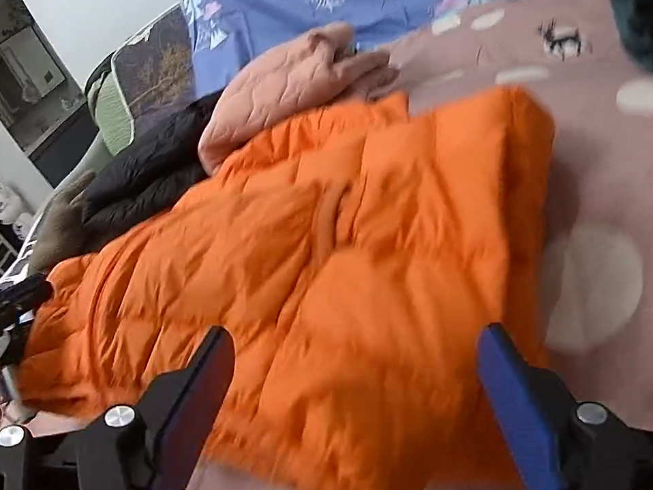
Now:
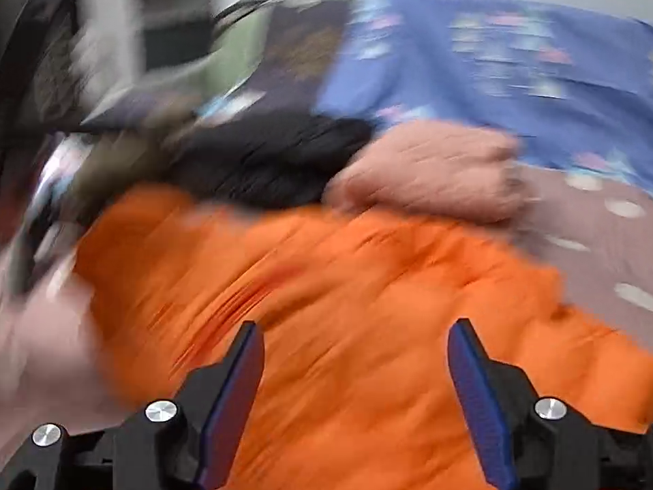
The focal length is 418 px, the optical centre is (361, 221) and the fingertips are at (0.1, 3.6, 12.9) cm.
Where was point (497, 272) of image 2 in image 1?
[337, 126]
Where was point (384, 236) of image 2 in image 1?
[241, 161]
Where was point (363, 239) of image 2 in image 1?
[226, 173]
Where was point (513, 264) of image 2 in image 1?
[351, 111]
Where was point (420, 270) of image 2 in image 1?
[274, 167]
